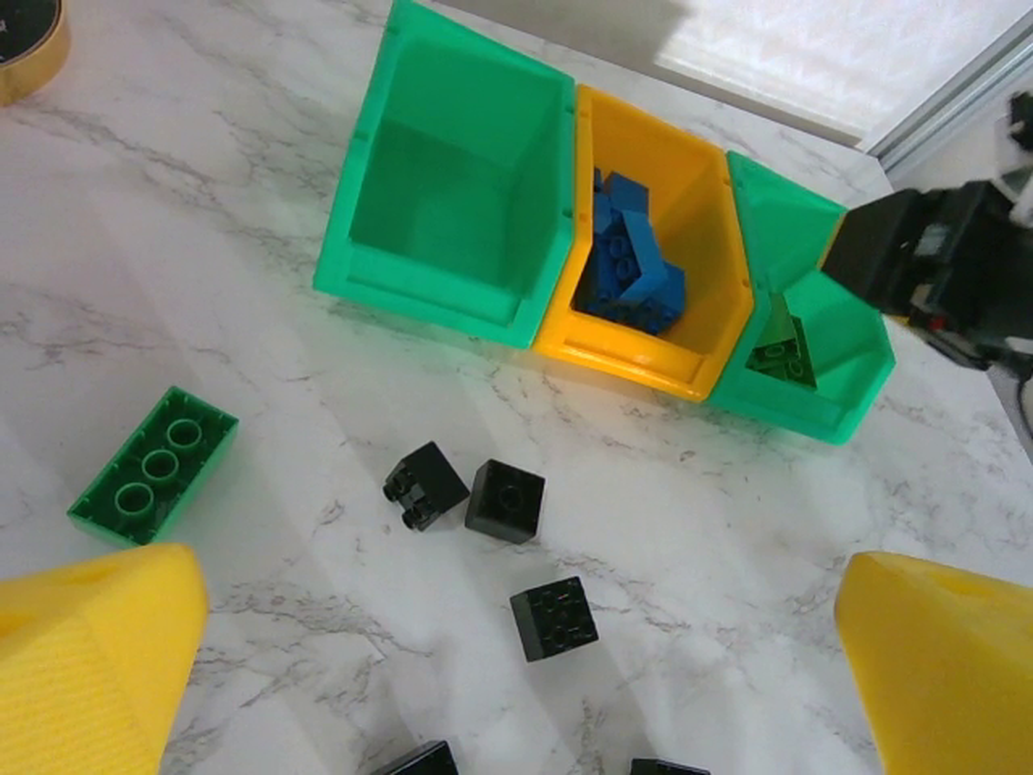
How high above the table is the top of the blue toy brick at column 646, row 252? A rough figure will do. 7cm.
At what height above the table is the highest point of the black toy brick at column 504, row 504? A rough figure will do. 2cm.
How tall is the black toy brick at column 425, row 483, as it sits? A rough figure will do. 3cm.
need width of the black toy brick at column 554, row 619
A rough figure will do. 4cm.
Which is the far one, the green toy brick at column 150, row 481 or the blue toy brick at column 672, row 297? The blue toy brick.
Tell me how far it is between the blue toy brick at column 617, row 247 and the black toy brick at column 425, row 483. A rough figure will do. 20cm.
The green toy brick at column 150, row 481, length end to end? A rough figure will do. 7cm.
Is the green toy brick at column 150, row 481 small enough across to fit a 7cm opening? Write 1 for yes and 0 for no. 1
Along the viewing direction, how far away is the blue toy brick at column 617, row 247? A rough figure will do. 39cm.
